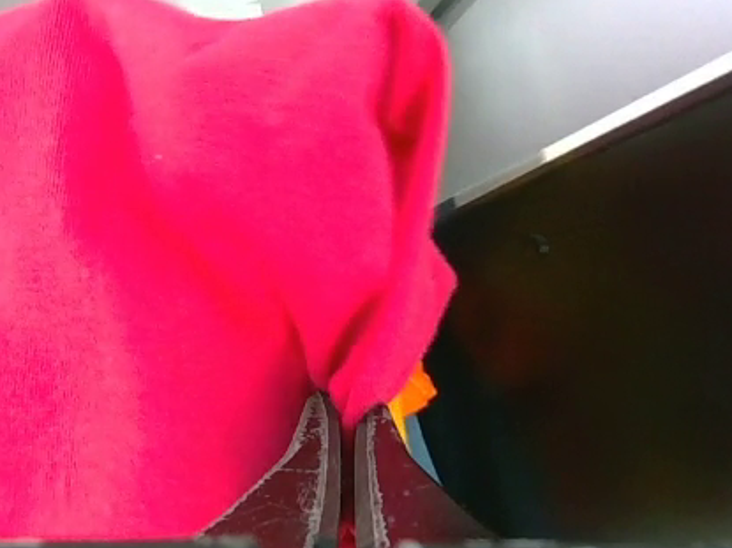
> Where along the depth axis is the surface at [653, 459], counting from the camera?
That's 19.6 centimetres.
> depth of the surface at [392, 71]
That's 13.2 centimetres.
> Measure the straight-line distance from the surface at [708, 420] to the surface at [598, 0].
~13.6 centimetres
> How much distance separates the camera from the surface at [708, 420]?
17.9 centimetres, roughly.
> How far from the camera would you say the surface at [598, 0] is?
22.8 centimetres from the camera.
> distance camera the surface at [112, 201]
I'd estimate 14.3 centimetres.
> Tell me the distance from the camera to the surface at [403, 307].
13.7 centimetres.
